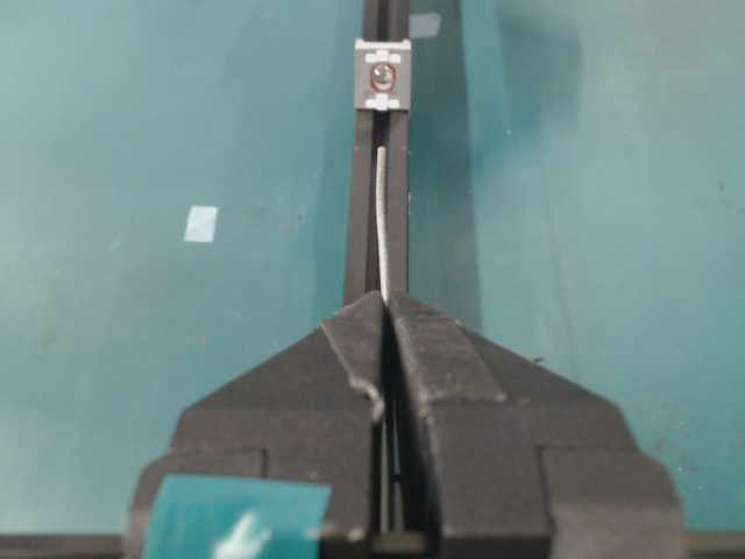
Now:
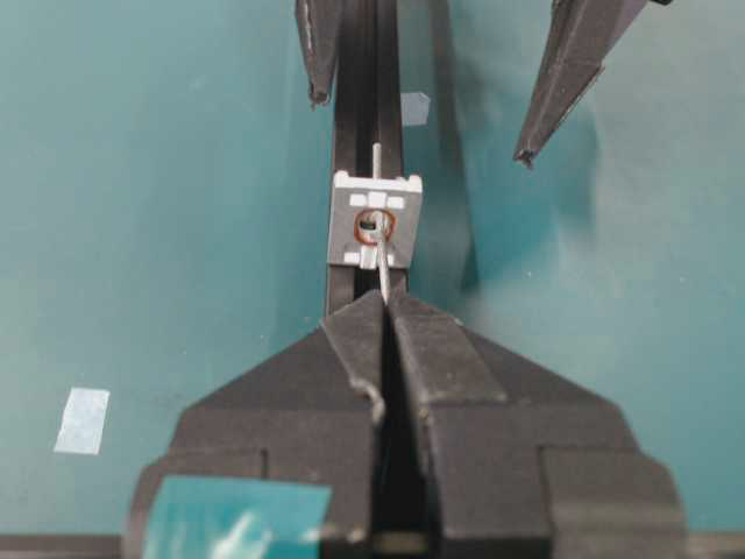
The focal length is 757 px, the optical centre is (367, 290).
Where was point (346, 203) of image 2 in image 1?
[363, 60]
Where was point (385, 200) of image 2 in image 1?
[388, 56]
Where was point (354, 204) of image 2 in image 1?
[368, 60]
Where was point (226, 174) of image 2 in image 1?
[291, 76]
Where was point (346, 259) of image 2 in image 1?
[367, 104]
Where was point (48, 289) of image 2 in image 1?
[173, 150]
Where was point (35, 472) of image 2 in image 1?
[172, 252]
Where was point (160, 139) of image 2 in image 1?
[244, 56]
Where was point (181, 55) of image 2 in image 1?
[257, 0]
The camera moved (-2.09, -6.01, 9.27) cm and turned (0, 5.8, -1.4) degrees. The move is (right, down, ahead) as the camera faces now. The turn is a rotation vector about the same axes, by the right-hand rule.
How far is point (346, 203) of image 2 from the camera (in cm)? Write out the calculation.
In image 1: (363, 60)
Lens distortion: small
With the camera's turn undone = (363, 60) rotated by (0, -5.8, 1.4) degrees = (292, 58)
Disparity in y = 58 - 203 = -145 px
Pixels from centre = 58 - 290 = -232 px
Depth = (focal length * move down - pixels from centre * move ahead) / disparity = (757 * (-6.01) - (-232) * 9.27) / (-145) = (-4549.57 - (-2150.64)) / (-145) = -2398.93 / (-145) = 16.5 cm
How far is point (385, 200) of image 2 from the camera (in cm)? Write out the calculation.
In image 1: (388, 56)
Lens distortion: small
With the camera's turn undone = (388, 56) rotated by (0, -5.8, 1.4) degrees = (317, 55)
Disparity in y = 55 - 200 = -145 px
Pixels from centre = 55 - 290 = -235 px
Depth = (focal length * move down - pixels from centre * move ahead) / disparity = (757 * (-6.01) - (-235) * 9.27) / (-145) = (-4549.57 - (-2178.45)) / (-145) = -2371.12 / (-145) = 16.4 cm
